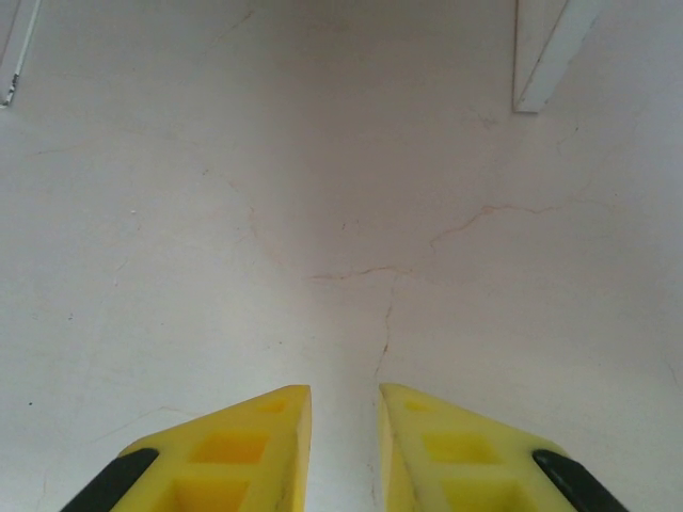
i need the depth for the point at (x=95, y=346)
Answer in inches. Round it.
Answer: Approx. 8in.
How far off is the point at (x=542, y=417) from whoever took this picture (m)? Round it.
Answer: Approx. 0.17m.
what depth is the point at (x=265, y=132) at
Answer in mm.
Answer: Approx. 209mm.
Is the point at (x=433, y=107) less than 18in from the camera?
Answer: Yes.
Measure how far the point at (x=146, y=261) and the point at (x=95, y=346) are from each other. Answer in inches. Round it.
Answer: Approx. 2in.
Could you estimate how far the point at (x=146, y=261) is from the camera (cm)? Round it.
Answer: Approx. 20cm.
